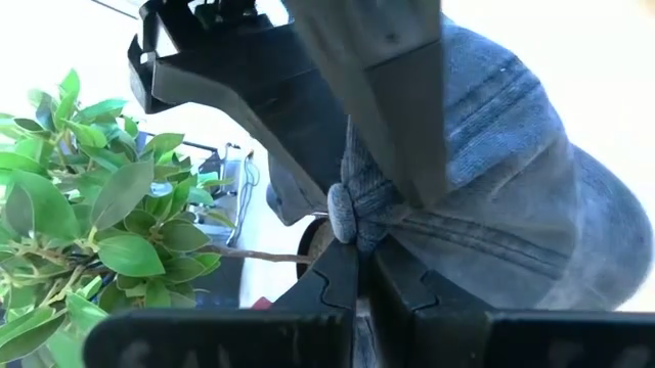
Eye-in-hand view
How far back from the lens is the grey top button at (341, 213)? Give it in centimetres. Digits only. 9.3
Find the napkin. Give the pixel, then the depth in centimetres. napkin not found
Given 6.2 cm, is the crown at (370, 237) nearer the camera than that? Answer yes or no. no
